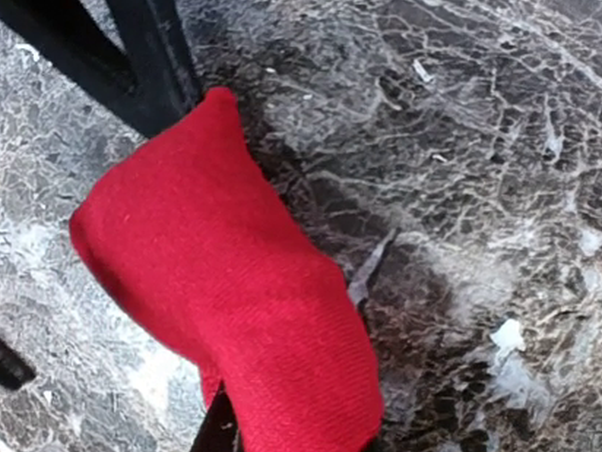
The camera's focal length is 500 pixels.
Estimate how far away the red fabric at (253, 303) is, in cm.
8.4
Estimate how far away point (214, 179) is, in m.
0.09
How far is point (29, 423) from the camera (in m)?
0.08
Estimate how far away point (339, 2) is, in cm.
11.4
